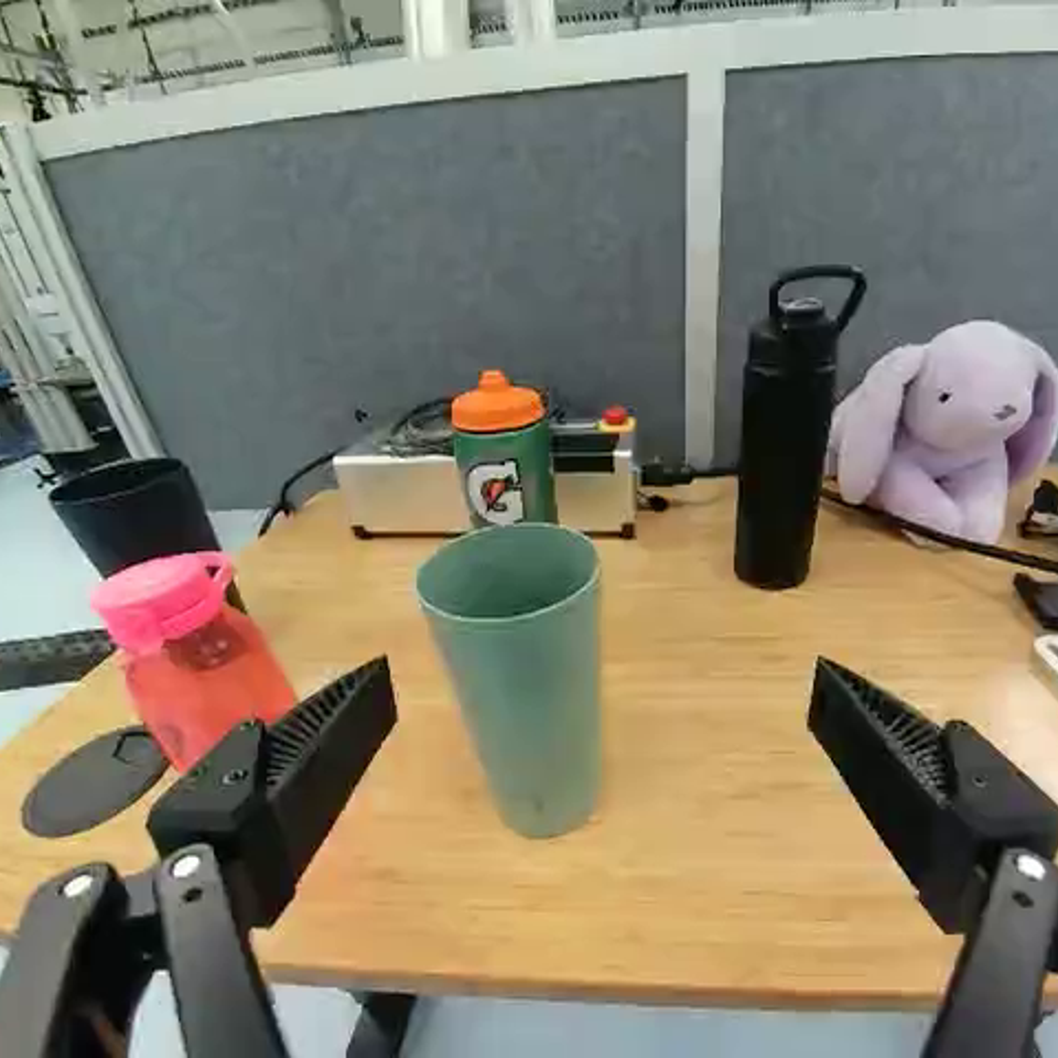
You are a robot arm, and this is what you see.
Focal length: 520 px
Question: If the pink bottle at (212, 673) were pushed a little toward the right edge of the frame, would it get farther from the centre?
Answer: no

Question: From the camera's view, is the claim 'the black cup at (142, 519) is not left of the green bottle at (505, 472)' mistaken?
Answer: yes

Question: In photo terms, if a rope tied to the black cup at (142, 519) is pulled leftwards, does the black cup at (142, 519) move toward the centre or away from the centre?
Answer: away from the centre

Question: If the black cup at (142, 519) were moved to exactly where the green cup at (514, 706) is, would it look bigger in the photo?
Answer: yes

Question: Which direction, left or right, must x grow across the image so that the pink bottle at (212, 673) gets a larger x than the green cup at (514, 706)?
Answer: left

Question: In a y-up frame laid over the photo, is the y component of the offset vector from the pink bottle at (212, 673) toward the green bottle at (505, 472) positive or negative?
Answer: positive

